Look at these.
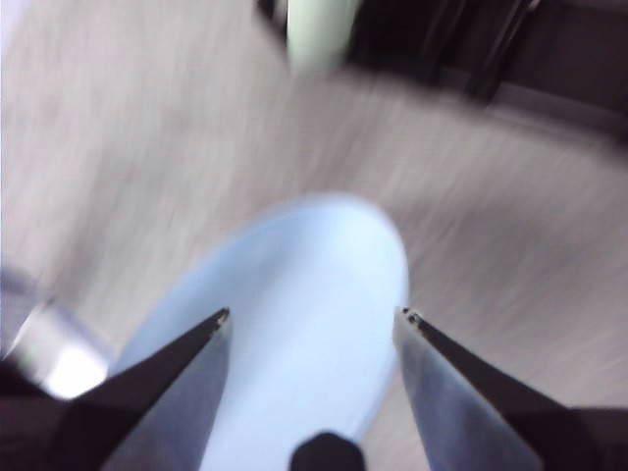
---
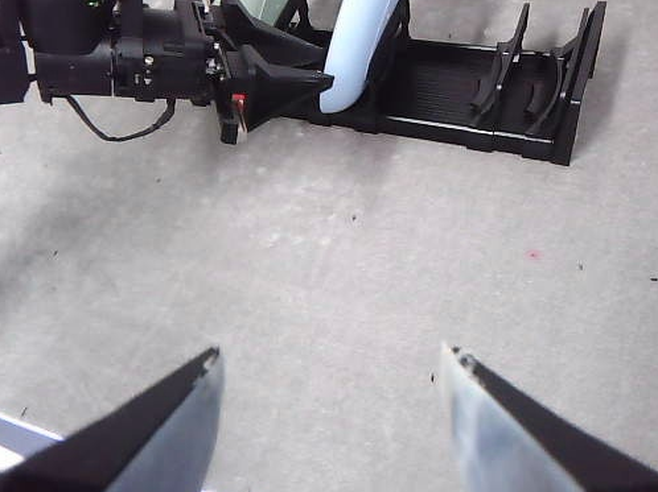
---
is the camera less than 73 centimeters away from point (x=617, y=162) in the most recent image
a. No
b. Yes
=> b.
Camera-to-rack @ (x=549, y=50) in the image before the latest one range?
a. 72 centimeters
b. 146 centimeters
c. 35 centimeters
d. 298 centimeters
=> c.
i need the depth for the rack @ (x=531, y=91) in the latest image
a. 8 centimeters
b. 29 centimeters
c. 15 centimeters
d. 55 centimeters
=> d.
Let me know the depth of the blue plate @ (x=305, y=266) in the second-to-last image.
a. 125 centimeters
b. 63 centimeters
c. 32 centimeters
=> c.
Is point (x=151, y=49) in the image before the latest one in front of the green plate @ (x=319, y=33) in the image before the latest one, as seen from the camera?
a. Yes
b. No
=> b.
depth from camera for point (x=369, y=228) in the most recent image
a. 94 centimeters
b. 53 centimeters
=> b.
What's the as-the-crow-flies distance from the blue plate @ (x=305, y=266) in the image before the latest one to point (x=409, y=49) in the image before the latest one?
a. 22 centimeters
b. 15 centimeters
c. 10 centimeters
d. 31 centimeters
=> a.
